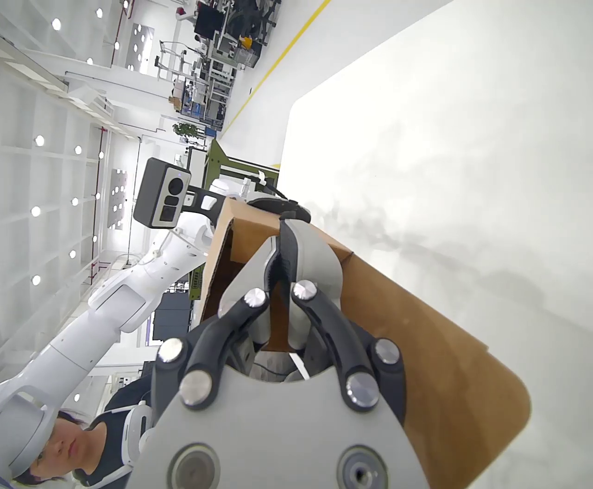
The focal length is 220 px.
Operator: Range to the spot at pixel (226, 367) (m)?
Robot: 0.064
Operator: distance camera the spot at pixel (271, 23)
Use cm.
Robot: 248.2
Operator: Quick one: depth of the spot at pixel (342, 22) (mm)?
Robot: 1370
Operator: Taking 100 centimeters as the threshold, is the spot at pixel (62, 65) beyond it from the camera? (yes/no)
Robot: Yes
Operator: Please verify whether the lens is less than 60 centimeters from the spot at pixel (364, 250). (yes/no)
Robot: Yes
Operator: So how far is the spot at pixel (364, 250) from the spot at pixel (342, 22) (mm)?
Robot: 1765
